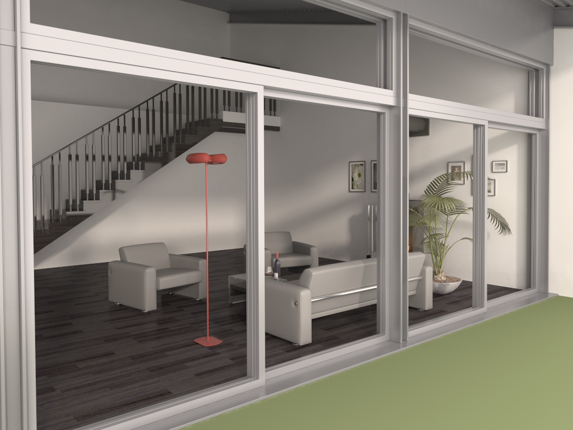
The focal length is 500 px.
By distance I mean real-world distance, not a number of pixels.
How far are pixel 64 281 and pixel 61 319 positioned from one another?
233cm

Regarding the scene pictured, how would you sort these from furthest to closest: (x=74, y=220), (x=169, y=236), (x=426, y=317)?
1. (x=169, y=236)
2. (x=74, y=220)
3. (x=426, y=317)

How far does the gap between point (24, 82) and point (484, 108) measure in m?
4.70

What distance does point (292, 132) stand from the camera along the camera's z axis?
423 inches

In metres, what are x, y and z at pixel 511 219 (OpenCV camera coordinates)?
(3.22, 0.34, 7.11)

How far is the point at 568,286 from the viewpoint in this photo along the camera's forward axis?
21.4 feet

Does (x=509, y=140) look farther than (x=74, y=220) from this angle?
No

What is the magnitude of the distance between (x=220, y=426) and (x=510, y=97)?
6.10m

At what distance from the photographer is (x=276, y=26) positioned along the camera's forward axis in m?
11.1

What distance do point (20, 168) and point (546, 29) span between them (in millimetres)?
6490

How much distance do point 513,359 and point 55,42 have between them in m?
4.19

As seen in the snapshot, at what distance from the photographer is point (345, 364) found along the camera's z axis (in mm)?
4080

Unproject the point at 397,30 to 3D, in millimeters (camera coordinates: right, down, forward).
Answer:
(1019, -1523, 4572)

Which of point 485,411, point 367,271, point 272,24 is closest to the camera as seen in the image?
point 485,411

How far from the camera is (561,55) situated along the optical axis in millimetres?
6549

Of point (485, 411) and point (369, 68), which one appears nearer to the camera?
point (485, 411)

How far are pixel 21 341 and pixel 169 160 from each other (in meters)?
7.01

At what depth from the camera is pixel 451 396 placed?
138 inches

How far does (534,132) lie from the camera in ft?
21.7

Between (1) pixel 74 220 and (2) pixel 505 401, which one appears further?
(1) pixel 74 220

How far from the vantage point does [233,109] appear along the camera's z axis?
12.5 m

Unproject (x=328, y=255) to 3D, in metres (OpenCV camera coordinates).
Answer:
(0.85, 1.20, 9.98)

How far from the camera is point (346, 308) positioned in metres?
5.10
